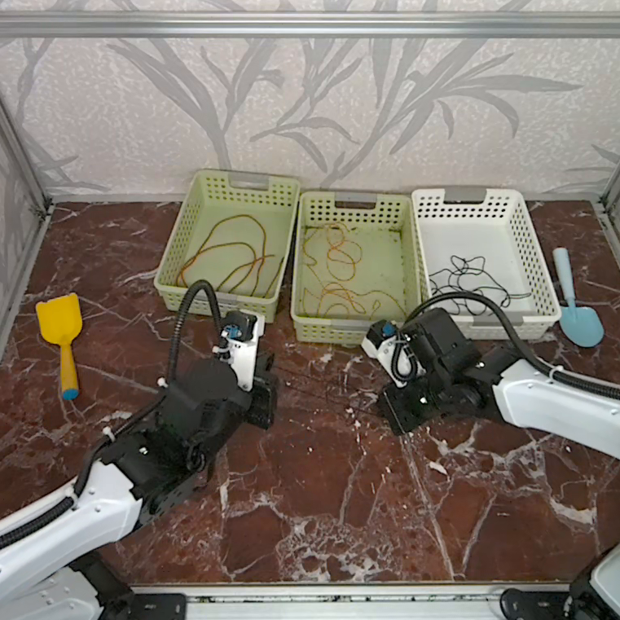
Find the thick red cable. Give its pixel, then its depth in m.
(181, 277), 1.096 m
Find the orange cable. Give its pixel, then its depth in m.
(333, 256), 1.141 m
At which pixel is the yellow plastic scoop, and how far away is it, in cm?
(61, 318), 104.2 cm
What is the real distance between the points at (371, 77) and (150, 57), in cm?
38.9
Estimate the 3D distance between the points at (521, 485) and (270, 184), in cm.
67.9
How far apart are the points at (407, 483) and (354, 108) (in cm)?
65.6
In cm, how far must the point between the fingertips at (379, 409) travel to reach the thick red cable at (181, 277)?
43.2
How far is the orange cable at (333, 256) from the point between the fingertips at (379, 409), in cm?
33.5
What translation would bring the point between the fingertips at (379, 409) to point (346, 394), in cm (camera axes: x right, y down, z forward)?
-4.4, -0.7, 6.4
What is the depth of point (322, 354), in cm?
100.5
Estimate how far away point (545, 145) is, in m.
1.20
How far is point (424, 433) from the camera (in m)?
0.92
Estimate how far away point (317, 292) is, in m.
1.04
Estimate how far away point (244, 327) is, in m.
0.69
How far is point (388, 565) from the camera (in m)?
0.81
